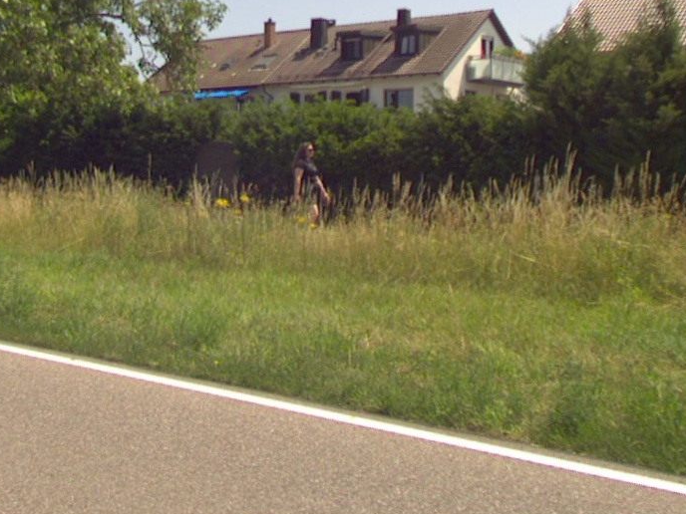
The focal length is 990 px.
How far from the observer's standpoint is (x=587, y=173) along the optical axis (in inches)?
680

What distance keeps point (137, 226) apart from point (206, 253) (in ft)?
4.48

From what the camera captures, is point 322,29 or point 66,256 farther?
point 322,29

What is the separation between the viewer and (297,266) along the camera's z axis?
1129 cm

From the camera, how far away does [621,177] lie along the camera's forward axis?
1685 cm

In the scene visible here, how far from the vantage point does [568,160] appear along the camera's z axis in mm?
17544

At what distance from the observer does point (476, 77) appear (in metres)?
53.5

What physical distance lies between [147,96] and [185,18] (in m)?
3.59

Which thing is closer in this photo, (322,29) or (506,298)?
(506,298)

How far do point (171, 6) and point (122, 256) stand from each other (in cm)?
1267

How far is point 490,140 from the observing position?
18.1 m

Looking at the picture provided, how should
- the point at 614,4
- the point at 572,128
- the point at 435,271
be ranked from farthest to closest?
the point at 614,4
the point at 572,128
the point at 435,271

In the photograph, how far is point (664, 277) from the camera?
30.6 feet

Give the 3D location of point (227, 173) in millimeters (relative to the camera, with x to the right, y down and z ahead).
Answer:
(-2540, -1745, 21629)

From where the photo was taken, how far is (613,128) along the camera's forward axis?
1793 centimetres

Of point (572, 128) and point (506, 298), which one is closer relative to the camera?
point (506, 298)

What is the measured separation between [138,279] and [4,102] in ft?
31.6

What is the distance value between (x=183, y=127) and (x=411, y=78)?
3195 centimetres

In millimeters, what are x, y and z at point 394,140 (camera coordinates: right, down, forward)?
(954, -2161, 19195)

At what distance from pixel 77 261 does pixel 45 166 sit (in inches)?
558

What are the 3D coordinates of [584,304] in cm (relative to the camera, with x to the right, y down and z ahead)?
(203, 37, 899)

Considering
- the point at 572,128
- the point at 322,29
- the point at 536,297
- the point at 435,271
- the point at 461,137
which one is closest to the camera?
the point at 536,297

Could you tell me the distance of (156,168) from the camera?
74.5 feet
